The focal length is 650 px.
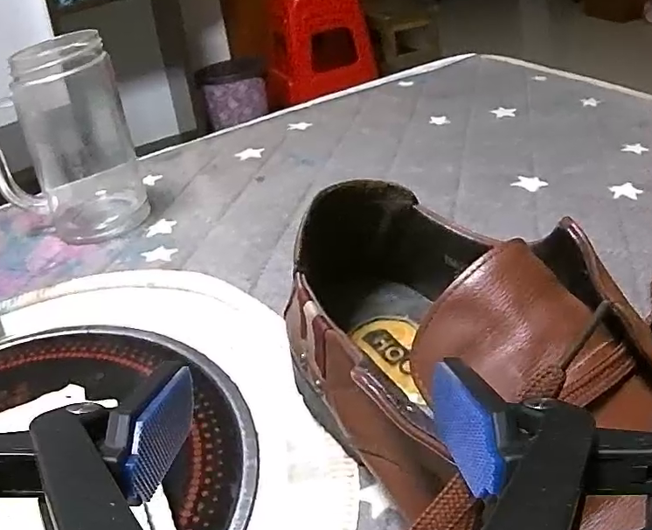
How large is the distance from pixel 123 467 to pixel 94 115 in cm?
36.9

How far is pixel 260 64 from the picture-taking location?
7.216 ft

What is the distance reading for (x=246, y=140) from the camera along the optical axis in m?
0.572

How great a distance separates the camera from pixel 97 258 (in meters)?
0.422

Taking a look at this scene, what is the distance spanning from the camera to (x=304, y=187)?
0.471 meters

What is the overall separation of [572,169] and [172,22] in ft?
5.951

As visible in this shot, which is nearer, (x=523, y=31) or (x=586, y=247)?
(x=586, y=247)

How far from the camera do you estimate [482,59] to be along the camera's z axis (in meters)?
0.687

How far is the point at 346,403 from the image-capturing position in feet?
0.691

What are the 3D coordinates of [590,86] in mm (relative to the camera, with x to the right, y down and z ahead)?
(257, -169, 578)

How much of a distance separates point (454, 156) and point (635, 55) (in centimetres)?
280.8

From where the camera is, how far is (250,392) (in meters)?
0.294

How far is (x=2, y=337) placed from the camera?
1.176 feet

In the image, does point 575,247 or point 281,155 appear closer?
point 575,247

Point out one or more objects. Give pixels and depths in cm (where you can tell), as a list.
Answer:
- clear glass mug (76, 141)
- brown leather shoe (456, 311): 18.9 cm
- flat lace strand (439, 512)
- grey star cloth (491, 136): 50.5 cm

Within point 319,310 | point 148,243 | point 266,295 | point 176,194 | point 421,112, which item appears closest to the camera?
point 319,310

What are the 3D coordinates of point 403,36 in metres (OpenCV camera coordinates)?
(0.305, -0.888, 2.428)

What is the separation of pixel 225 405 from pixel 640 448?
0.220 metres
